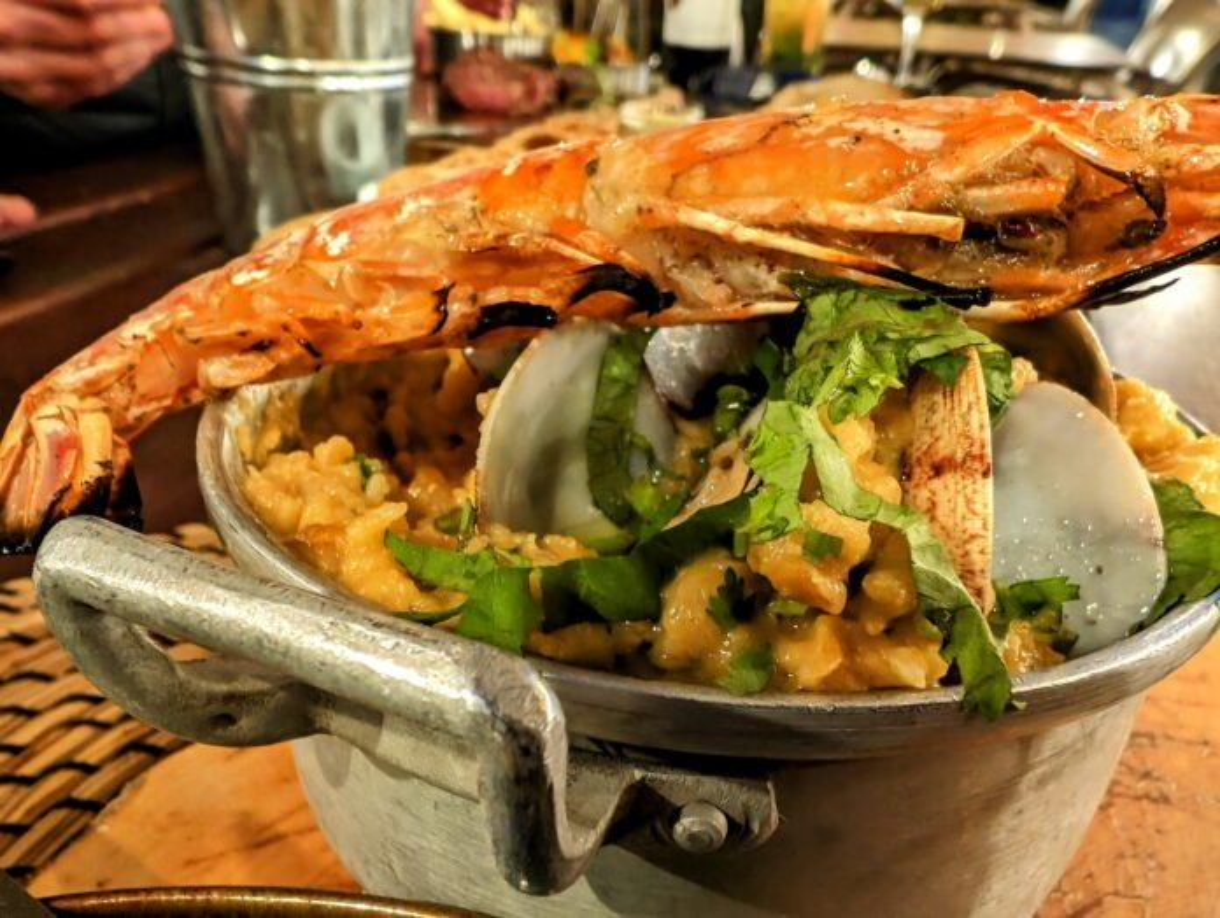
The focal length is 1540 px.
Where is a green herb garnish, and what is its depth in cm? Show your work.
Pixel: (852, 386)
Opposite edges: (817, 281), (968, 708)
Size in the image = √((968 − 817)² + (708 − 281)²) = 453 px
True size ≈ 6.5 cm
Depth = focal length × true size / size in the image = 1540 × 6.5 / 453 = 22.1 cm
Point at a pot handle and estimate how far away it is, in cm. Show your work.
Pixel: (349, 692)
Opposite edges: (34, 571), (759, 840)
Size in the image = √((759 − 34)² + (840 − 571)²) = 773 px
True size ≈ 8.9 cm
Depth = focal length × true size / size in the image = 1540 × 8.9 / 773 = 17.7 cm
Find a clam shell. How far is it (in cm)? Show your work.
Pixel: (554, 437)
Opposite edges: (519, 531), (595, 323)
Size in the image = √((595 − 519)² + (531 − 323)²) = 221 px
True size ≈ 3.6 cm
Depth = focal length × true size / size in the image = 1540 × 3.6 / 221 = 25.1 cm
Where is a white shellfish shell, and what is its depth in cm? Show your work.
Pixel: (1075, 512)
Opposite edges: (1029, 386), (1124, 635)
Size in the image = √((1124 − 1029)² + (635 − 386)²) = 267 px
True size ≈ 4.0 cm
Depth = focal length × true size / size in the image = 1540 × 4.0 / 267 = 23.1 cm
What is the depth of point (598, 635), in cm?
21.6
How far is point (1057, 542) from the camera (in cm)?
23.2
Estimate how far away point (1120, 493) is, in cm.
23.1
